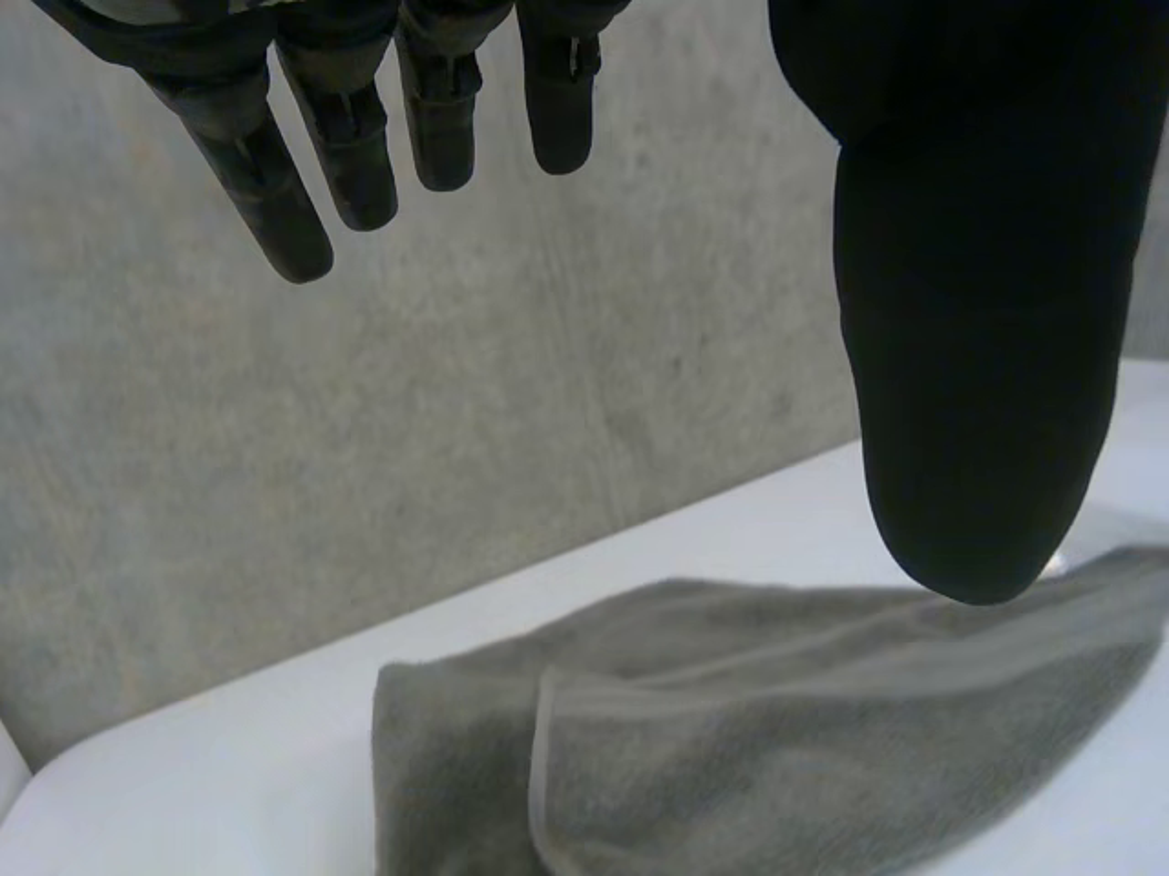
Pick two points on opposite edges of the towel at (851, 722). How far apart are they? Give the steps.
Physical size: about 39.5 cm
Edges: (373, 755), (1119, 704)
Size in pixels = sqrt((1119 - 373)^2 + (755 - 704)^2) = 748 px
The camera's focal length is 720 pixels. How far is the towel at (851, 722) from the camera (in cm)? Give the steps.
Depth = focal length * physical size / size in pixels = 720 * 39.5 / 748 = 38.0 cm
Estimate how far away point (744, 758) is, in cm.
36.0
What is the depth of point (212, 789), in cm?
50.6
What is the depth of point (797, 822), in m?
0.334
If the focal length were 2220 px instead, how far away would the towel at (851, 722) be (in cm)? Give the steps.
Depth = focal length * physical size / size in pixels = 2220 * 39.5 / 748 = 117.2 cm
